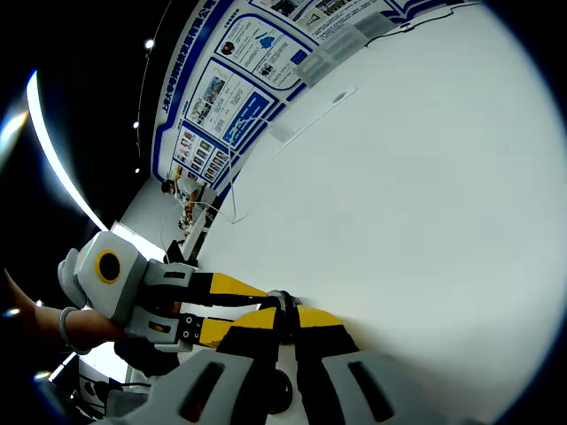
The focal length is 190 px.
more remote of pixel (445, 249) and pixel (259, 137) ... pixel (259, 137)
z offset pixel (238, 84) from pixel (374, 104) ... 1545 mm
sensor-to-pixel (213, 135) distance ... 2482 mm
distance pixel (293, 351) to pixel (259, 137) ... 2633 mm
